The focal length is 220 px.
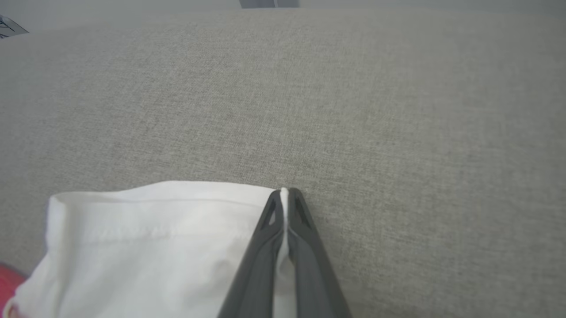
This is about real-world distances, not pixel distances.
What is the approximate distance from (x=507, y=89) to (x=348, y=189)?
0.126m

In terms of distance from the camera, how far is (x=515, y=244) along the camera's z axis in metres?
0.095

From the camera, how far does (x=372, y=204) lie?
0.362ft

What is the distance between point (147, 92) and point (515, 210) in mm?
242

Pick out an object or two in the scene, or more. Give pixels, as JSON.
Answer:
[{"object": "white sleeve", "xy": [154, 230]}]

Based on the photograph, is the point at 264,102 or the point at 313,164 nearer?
the point at 313,164

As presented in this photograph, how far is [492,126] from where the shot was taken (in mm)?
122

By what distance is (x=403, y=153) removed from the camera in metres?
0.121

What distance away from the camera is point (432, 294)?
0.091 m

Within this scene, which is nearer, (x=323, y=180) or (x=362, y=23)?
(x=323, y=180)

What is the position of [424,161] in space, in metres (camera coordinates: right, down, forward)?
(0.078, 0.002, 0.118)

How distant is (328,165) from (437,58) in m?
0.116

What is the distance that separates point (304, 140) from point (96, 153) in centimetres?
14.2

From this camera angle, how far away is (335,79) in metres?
0.153

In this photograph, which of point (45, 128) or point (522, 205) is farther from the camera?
point (45, 128)

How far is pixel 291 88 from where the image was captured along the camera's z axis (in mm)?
153

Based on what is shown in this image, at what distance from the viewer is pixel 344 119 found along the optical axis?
0.445 ft

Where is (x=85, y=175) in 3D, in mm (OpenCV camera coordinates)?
(-129, 11, 140)
